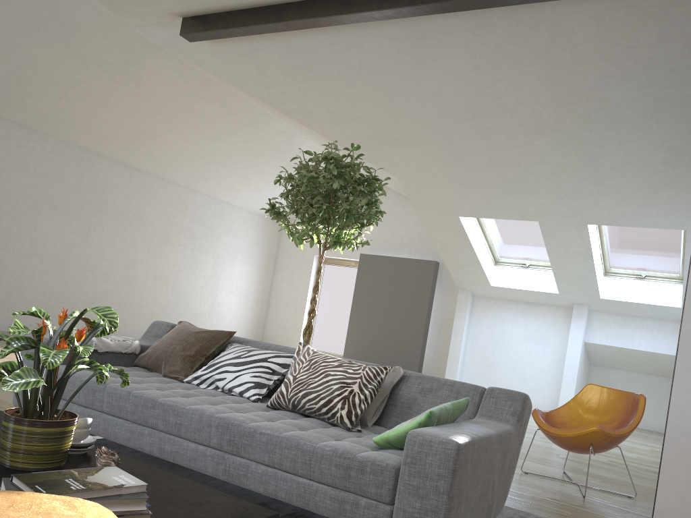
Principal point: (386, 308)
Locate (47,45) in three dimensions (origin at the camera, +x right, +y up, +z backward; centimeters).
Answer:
(-377, 292, -665)

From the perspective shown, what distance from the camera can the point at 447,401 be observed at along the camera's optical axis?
2.89 m

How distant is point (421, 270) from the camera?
10951 millimetres

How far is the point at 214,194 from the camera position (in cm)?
1102

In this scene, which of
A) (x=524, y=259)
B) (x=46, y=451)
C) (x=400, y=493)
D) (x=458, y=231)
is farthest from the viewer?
(x=524, y=259)

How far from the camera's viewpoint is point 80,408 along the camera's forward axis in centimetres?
295

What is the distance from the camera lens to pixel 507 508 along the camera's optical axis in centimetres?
332

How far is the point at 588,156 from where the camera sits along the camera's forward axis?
6.05 metres

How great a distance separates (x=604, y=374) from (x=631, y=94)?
5479 millimetres

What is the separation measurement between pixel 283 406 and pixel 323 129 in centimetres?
499

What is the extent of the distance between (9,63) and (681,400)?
764 cm

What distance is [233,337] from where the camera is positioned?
143 inches

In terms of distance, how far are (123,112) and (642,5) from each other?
21.6ft

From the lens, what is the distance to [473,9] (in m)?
4.72

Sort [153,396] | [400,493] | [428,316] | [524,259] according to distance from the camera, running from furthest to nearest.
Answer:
[428,316] > [524,259] > [153,396] > [400,493]

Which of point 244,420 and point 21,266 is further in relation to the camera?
point 21,266

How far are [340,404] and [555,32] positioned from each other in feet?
12.5

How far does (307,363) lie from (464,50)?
3699 mm

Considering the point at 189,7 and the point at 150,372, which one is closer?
the point at 150,372

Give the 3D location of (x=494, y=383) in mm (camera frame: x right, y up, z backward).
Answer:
(1723, -1193, -9554)

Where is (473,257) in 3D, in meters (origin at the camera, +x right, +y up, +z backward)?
(1.26, 0.74, -8.72)

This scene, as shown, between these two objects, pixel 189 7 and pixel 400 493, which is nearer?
pixel 400 493

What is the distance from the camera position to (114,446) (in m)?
3.27
